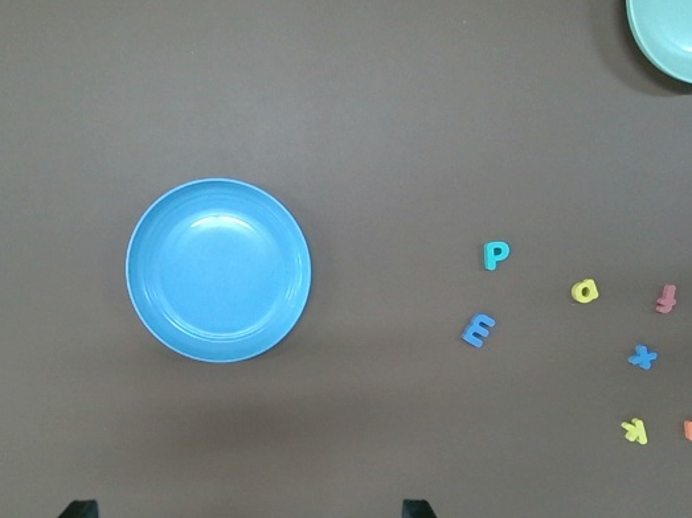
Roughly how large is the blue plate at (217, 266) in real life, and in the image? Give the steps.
Physical size: about 19.7 cm
Edges: (126, 270), (310, 270)
Size in the image = 310 - 126 = 184 px
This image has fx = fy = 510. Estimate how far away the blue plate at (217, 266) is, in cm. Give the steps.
Distance from the camera = focal length * physical size / size in the image = 510 * 19.7 / 184 = 54.6 cm
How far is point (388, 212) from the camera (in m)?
0.57
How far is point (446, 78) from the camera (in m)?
0.54
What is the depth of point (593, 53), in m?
0.54
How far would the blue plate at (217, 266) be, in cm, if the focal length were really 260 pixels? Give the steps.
Distance from the camera = focal length * physical size / size in the image = 260 * 19.7 / 184 = 27.8 cm
